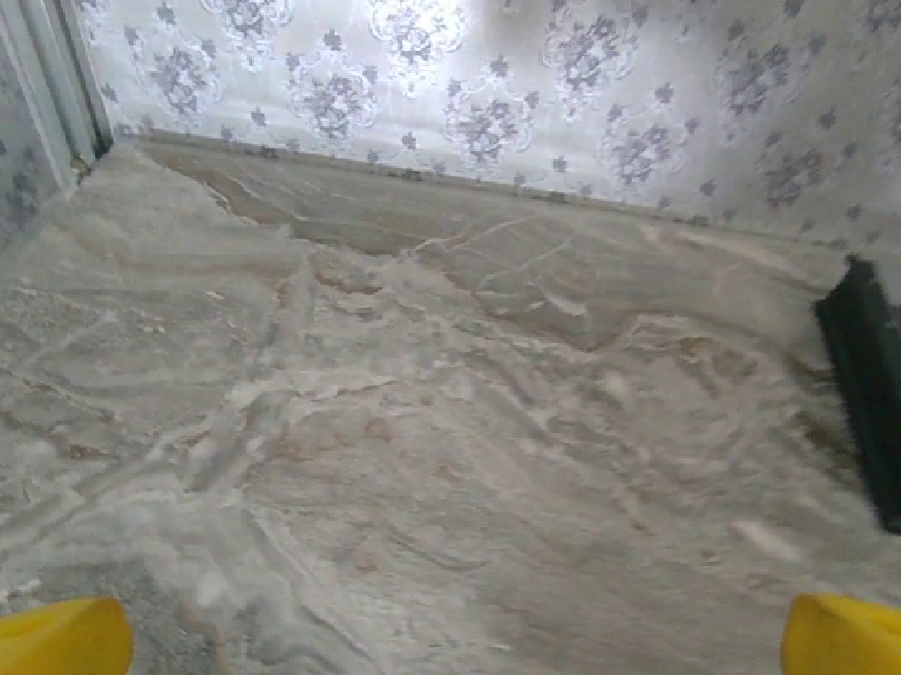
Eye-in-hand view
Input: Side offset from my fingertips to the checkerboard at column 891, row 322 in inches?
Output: right by 10.1
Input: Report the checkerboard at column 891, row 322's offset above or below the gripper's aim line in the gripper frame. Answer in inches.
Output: down by 2.1
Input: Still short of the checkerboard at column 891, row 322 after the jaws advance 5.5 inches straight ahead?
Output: Yes
